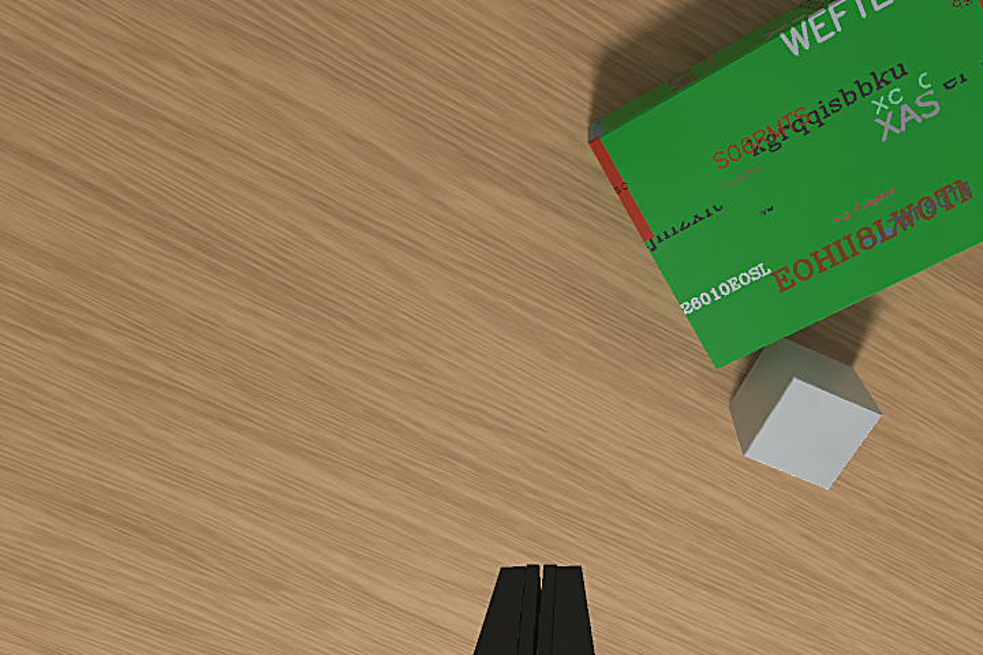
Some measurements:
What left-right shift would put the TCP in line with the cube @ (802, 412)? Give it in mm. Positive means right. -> 79
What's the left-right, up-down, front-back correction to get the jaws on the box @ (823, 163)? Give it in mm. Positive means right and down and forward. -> [78, -47, 129]
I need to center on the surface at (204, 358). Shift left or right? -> left
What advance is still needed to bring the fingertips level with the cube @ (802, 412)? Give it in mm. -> 122
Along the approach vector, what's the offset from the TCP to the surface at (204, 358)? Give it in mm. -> 158
